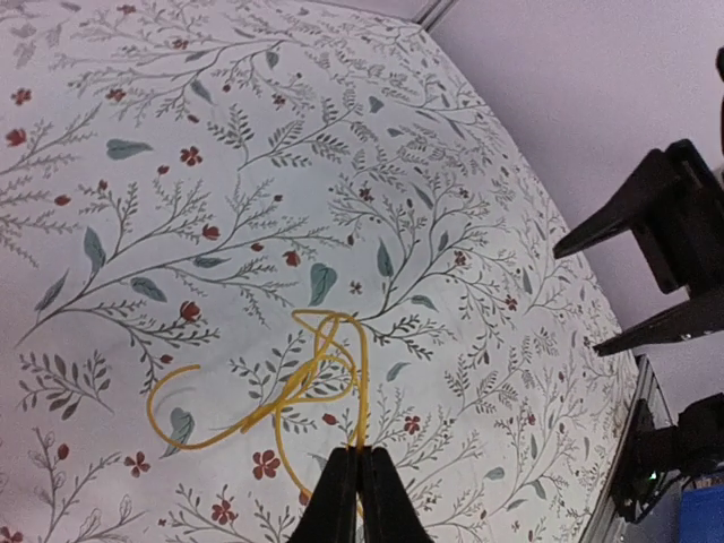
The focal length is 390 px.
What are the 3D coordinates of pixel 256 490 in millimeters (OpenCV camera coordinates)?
(-54, 119, 176)

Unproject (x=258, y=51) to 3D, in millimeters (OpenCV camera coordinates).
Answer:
(-96, -207, 324)

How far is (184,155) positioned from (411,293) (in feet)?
0.638

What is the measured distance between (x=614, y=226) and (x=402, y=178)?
207 millimetres

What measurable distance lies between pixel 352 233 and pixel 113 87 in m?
0.216

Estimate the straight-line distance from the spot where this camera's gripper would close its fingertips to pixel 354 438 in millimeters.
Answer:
133

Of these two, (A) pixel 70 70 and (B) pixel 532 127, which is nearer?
(A) pixel 70 70

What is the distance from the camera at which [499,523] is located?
24.4 centimetres

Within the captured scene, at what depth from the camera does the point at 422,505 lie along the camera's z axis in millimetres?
221

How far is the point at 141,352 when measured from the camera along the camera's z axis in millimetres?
176

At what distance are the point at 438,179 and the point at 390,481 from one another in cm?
34.7

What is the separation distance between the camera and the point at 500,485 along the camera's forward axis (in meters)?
0.261

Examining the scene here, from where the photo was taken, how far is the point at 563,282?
45.2 centimetres

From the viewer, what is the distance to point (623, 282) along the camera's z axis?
546mm

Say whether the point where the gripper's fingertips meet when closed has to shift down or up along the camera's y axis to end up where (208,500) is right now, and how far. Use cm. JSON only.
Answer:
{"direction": "down", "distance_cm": 6.7}

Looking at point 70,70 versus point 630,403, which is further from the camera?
point 630,403

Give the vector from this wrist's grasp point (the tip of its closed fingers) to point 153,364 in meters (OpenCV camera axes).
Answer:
(-0.107, -0.001, 0.083)

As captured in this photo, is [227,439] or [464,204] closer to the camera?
[227,439]

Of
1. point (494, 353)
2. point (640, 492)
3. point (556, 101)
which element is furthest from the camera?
point (556, 101)

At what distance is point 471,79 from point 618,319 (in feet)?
1.646

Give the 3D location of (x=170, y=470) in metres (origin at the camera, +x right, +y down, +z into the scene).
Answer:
(-0.094, 0.101, 0.158)

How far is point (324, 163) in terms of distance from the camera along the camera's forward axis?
0.305m

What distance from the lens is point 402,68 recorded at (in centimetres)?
45.9

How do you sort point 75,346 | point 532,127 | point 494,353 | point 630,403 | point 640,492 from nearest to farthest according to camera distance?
point 75,346 < point 494,353 < point 640,492 < point 630,403 < point 532,127

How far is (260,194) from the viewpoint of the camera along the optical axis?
0.849ft

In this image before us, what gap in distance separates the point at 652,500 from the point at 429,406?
0.477 m

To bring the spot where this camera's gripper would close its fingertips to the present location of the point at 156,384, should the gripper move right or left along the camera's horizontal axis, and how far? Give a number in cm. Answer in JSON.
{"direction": "left", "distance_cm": 10.4}
